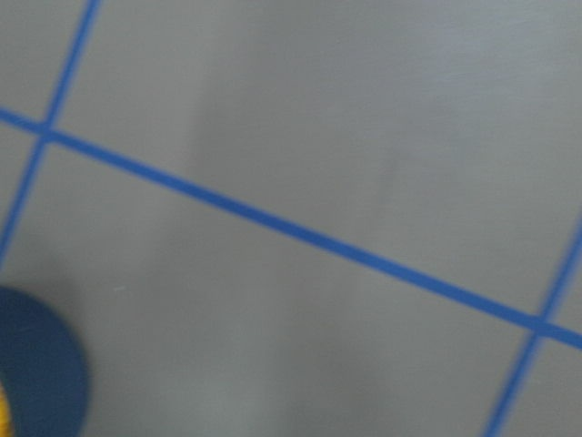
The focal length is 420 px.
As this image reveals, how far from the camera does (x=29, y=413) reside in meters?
0.290

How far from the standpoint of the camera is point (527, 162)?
11.74 inches

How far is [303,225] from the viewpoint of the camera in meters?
0.313

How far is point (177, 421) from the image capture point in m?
0.323

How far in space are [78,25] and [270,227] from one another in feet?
0.717

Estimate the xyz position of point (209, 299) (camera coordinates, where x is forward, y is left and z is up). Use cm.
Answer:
(31.6, 6.2, -6.2)

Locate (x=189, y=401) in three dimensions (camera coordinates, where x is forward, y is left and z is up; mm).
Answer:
(320, 78, -141)

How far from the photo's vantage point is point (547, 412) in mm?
294

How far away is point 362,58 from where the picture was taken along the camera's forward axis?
1.032ft

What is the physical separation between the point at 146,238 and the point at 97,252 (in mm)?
41

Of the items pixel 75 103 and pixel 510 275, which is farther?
pixel 75 103

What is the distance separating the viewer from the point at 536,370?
0.980ft

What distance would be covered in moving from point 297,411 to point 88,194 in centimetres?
23.0

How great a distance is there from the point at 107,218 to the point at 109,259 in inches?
1.24

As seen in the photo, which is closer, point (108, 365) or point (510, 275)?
point (510, 275)

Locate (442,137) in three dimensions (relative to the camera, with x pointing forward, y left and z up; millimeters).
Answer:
(303, -109, 57)

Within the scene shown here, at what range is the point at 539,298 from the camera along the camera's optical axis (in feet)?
0.987

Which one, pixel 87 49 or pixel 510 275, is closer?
pixel 510 275

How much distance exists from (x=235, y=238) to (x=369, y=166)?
11.3 cm

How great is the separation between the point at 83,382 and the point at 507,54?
407mm

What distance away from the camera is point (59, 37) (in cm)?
32.7
